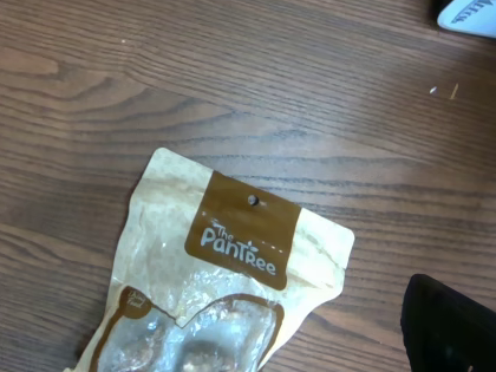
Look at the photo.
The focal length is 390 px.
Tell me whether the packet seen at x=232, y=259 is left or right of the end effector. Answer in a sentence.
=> The side of the gripper that the packet seen at x=232, y=259 is on is the right.
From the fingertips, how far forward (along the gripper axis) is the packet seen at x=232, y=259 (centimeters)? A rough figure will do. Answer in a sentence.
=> The gripper's remaining advance to be level with the packet seen at x=232, y=259 is 14 centimeters.
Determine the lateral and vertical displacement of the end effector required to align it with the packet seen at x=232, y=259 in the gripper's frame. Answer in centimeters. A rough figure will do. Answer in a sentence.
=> To center the packet seen at x=232, y=259 on the tool axis, the gripper moves 3 centimeters right and 11 centimeters down.
